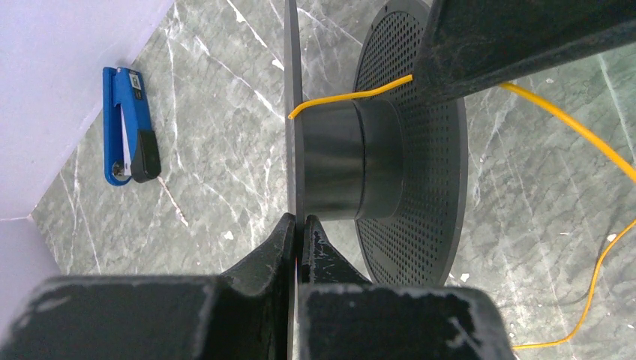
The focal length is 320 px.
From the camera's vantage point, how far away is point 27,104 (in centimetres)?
40.6

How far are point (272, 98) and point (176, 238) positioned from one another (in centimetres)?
22.5

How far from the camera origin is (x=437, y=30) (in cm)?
8.6

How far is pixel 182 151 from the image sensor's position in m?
0.411

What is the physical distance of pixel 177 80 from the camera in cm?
40.7

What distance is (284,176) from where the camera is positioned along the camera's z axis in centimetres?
35.6

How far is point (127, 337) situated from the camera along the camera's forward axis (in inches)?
1.20

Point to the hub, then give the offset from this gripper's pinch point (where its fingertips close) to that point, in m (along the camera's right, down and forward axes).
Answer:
(337, 161), offset (0.018, -0.029, 0.035)

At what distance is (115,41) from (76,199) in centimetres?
25.8

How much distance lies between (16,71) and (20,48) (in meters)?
0.034

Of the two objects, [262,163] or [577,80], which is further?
[262,163]

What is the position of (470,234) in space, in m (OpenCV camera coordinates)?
(0.137, 0.047, 0.287)

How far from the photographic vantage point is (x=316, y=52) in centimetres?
33.2

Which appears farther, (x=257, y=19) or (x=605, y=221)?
(x=257, y=19)

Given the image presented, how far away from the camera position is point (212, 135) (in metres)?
0.390

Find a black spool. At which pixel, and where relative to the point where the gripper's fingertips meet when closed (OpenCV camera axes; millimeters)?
[375,149], offset (40, -36, 38)

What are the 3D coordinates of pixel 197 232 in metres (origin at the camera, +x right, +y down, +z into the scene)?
(-0.152, 0.064, 0.410)

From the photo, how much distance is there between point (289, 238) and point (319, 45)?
27.3 cm

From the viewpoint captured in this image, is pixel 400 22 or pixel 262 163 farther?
pixel 262 163
